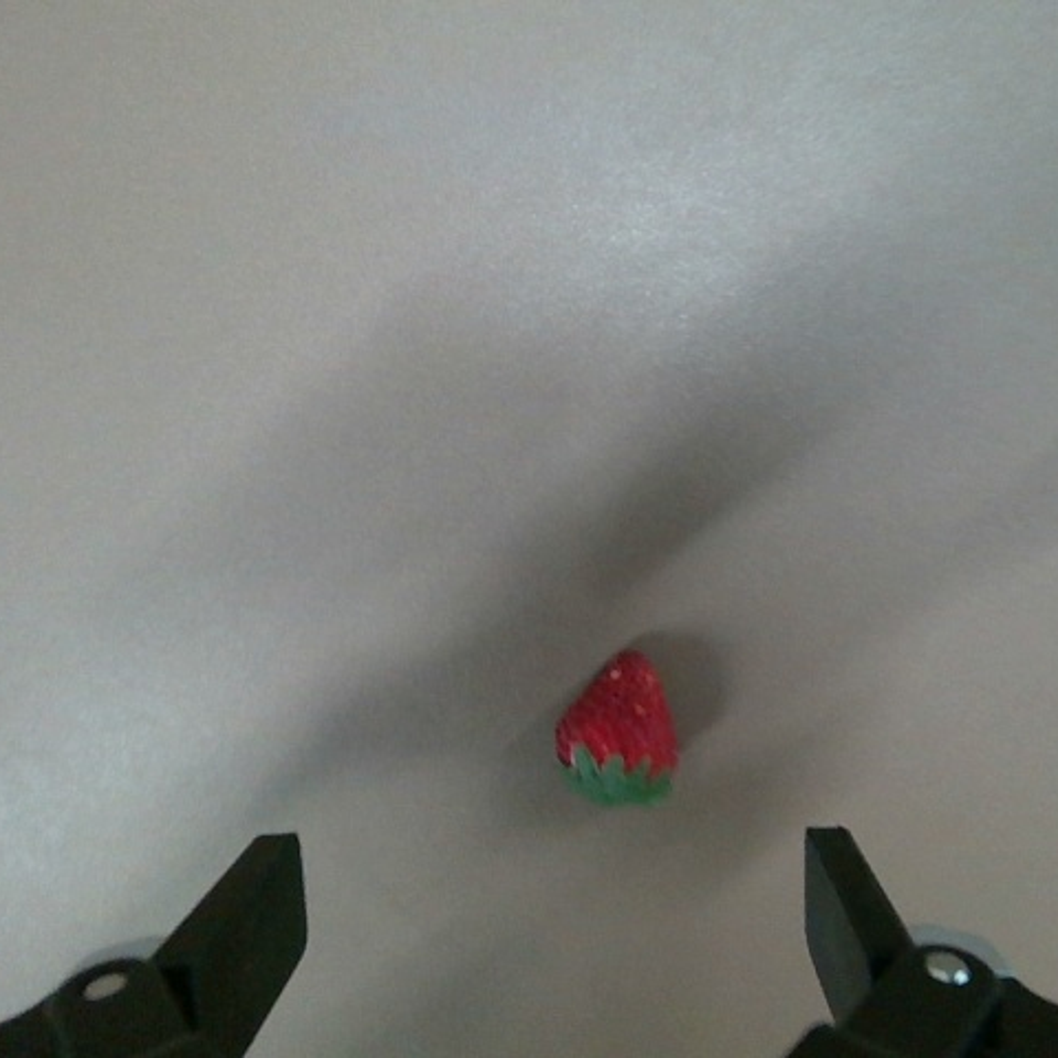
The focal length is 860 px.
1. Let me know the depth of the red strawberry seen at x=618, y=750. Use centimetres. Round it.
20 cm.
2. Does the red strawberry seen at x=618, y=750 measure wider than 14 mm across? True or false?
True.
